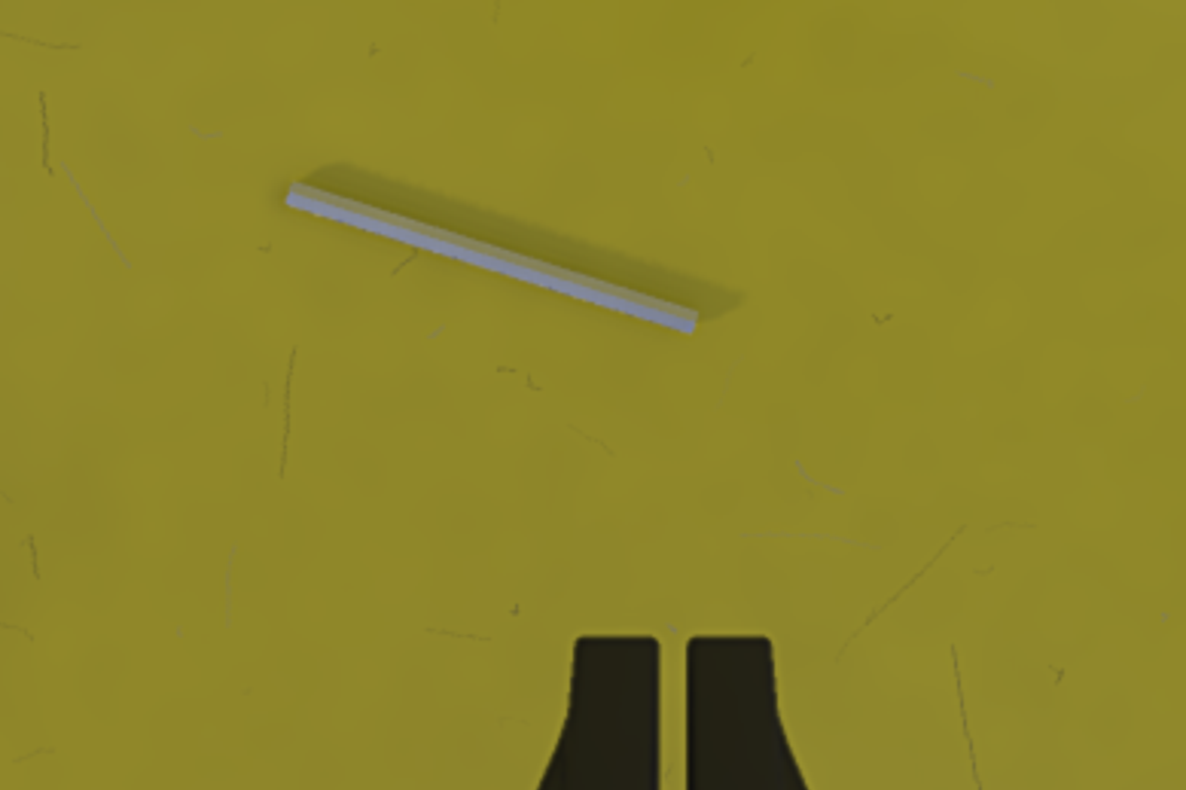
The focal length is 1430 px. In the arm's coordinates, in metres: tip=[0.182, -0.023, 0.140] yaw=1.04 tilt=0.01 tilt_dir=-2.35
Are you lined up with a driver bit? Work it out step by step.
Driver bit: pixel (489, 257)
Spot straight below the gripper: (682, 190)
Offset right in the picture ~ -0.036 m
Offset up in the picture ~ -0.012 m
Picture right, in the arm's axes = (cos(yaw), sin(yaw)) = (cos(1.04), sin(1.04)) = (0.506, 0.862)
Picture up, in the arm's axes = (-sin(yaw), cos(yaw)) = (-0.862, 0.506)
Move = offset right * picture right + offset up * picture up = -0.036 * (0.506, 0.862) + (-0.012) * (-0.862, 0.506) = (-0.008, -0.037) m
Goal = tip + move = (0.182, -0.023) + (-0.008, -0.037) = (0.174, -0.060) m
Distance to move = sqrt((-0.008)**2 + (-0.037)**2) = 0.038 m
Lined up (within 0.02 m)? 0.038 >= 0.02, so no
